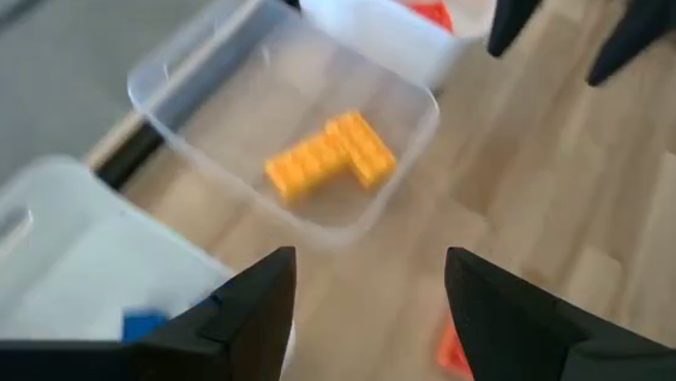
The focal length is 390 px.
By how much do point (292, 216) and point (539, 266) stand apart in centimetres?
21.5

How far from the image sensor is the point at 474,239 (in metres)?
0.33

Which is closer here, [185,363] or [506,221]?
[185,363]

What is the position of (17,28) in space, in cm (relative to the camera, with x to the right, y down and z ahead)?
(-102.2, -51.6, 125.0)

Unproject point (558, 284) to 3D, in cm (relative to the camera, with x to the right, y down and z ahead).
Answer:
(18.6, 7.9, 32.3)

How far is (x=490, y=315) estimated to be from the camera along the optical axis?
8.0 centimetres

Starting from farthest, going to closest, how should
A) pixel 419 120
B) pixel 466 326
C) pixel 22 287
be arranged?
pixel 419 120
pixel 22 287
pixel 466 326

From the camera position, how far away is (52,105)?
1.14m

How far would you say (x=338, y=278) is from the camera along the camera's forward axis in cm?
31.0

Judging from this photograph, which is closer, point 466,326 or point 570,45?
point 466,326

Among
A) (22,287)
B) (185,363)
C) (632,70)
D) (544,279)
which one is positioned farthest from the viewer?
(632,70)

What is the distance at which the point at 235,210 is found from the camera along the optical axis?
0.33 m

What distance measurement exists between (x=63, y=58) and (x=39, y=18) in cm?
19.7

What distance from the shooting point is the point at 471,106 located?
0.39m

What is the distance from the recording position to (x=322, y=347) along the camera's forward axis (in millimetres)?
288

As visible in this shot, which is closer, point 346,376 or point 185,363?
point 185,363

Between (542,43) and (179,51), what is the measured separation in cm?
37.7

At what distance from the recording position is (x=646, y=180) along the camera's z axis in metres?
0.37

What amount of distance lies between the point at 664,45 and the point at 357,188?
1.356 ft

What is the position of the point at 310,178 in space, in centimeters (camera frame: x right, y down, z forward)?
(-2.2, -1.0, 31.8)

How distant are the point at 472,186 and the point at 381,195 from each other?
8.5 cm

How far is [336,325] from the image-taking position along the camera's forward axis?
29.6cm

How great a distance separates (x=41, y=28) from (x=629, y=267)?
163.0cm
